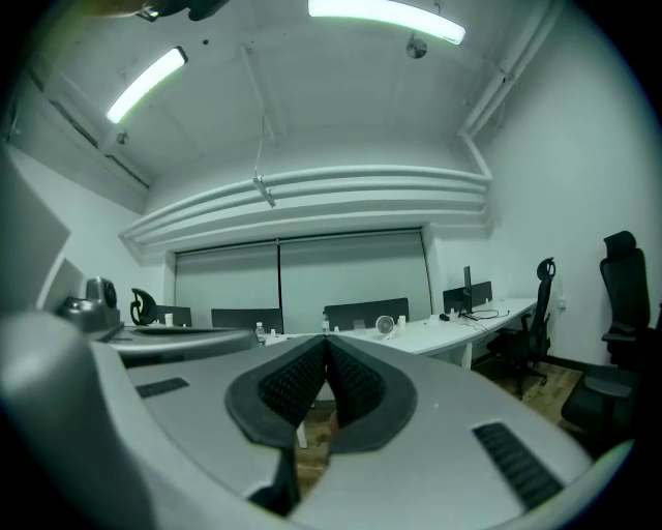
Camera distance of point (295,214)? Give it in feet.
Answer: Approximately 5.4 feet.
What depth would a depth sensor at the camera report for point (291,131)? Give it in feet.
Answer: Approximately 5.8 feet.
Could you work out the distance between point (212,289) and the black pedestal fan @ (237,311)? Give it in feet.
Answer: I can't spot any black pedestal fan.
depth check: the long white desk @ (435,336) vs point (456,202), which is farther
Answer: Point (456,202).
